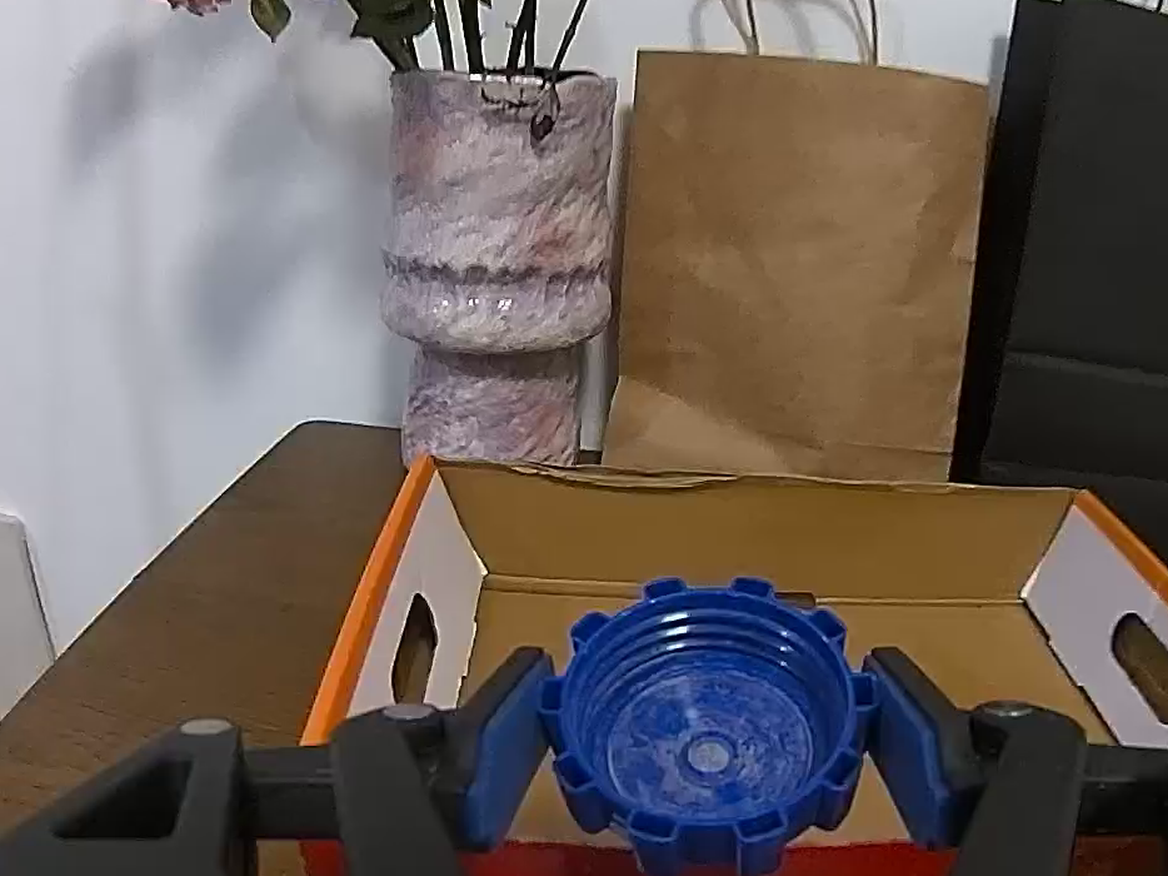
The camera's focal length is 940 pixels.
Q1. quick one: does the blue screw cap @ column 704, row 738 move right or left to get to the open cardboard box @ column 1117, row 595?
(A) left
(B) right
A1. B

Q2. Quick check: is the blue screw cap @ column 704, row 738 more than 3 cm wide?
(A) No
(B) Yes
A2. B

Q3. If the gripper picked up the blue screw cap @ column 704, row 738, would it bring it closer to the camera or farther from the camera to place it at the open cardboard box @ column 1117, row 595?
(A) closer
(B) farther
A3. B

